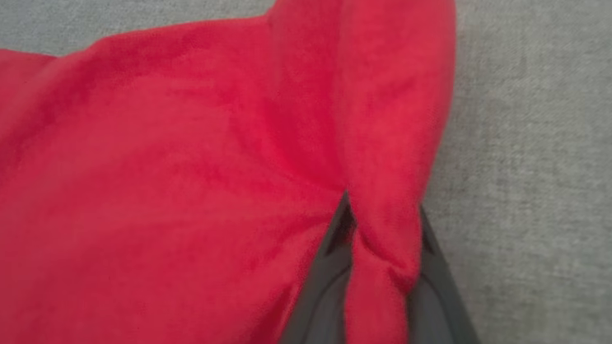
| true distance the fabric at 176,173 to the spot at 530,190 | 3.8 inches. |
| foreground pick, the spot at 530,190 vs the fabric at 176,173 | The spot at 530,190. |
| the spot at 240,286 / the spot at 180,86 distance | 2.8 inches. |
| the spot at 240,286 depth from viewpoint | 3.9 inches. |
